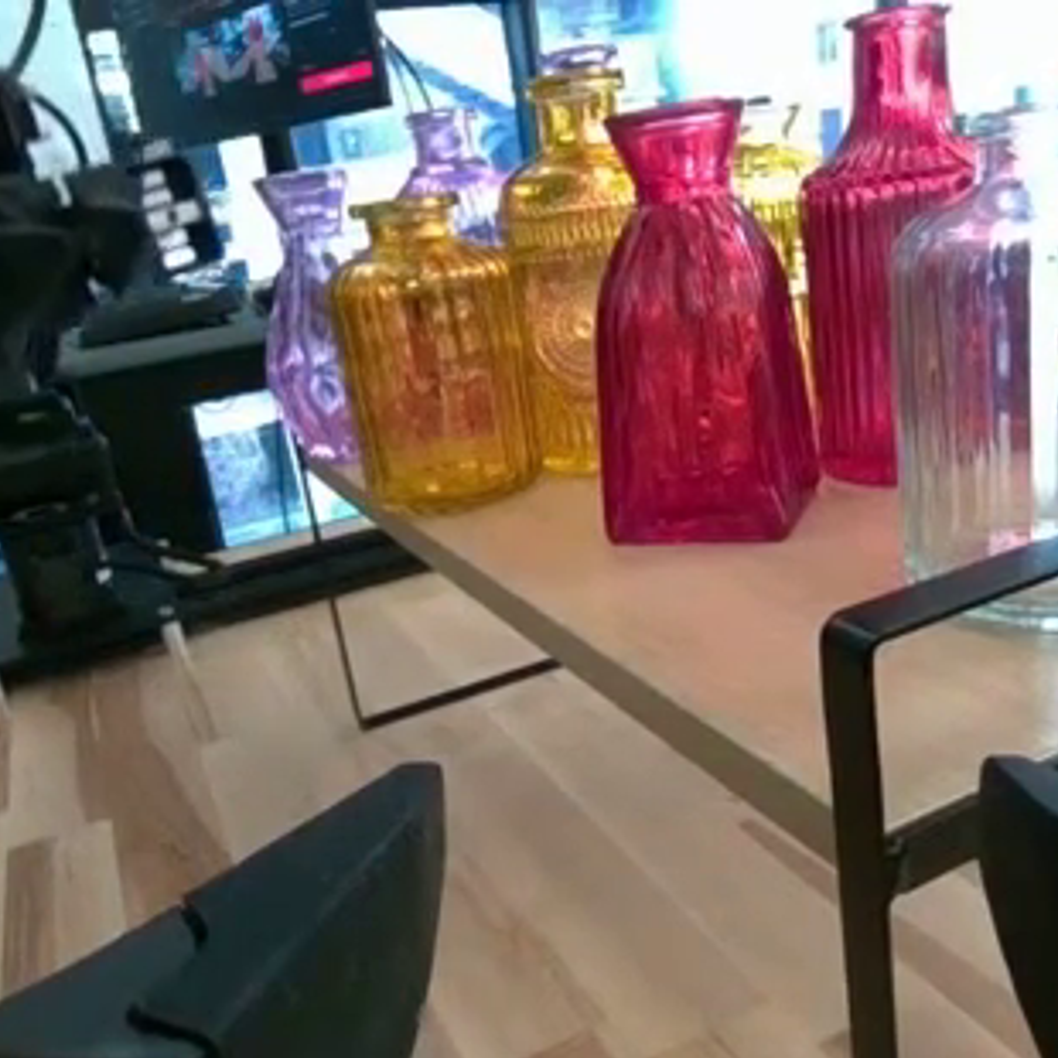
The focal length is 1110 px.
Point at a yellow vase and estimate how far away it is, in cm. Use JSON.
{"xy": [428, 319], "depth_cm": 34.4}
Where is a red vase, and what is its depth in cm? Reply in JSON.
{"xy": [708, 459], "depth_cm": 29.4}
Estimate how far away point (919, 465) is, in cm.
23.3
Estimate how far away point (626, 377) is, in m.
0.294
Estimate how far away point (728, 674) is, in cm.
22.4
